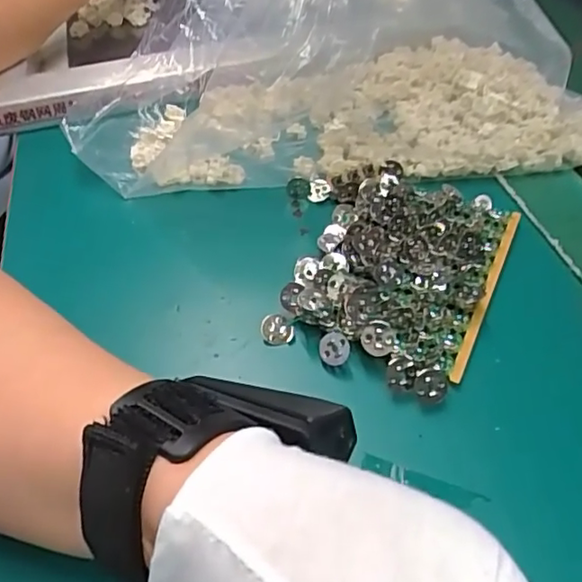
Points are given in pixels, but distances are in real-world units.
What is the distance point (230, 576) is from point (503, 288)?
0.22 m

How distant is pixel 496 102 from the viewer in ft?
1.31

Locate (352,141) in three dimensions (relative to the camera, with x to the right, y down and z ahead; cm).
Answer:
(4.1, -10.0, 39.2)

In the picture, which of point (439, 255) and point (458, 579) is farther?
point (439, 255)

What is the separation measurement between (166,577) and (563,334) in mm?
223

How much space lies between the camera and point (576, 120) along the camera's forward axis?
38.8 cm

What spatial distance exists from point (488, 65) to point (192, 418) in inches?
14.63

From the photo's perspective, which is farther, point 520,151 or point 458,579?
point 520,151

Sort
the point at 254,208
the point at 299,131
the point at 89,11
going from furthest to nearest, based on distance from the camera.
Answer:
the point at 89,11, the point at 299,131, the point at 254,208

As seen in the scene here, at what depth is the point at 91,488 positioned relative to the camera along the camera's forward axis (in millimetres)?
174

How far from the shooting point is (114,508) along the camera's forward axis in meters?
0.17

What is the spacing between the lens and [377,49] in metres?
0.47

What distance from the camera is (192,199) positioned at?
1.218 feet

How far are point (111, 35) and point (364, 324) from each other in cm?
42.0

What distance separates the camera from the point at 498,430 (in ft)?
0.88

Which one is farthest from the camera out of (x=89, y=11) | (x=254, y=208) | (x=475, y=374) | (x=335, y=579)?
(x=89, y=11)

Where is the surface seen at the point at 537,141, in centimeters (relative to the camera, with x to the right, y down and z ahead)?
(15.5, -9.5, 37.7)

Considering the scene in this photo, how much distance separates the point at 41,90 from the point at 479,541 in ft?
1.31

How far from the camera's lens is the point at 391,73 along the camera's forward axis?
17.01 inches

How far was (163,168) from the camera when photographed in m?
0.38

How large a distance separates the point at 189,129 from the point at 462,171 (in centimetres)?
18.2

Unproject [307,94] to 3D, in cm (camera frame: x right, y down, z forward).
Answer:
(1.2, -14.7, 43.3)

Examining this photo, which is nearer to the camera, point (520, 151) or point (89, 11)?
point (520, 151)
